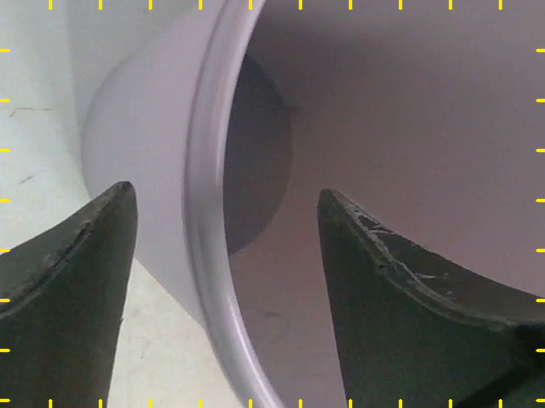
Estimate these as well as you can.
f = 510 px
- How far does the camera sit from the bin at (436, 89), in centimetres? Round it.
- 32 centimeters
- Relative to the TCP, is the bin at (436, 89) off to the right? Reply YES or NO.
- YES
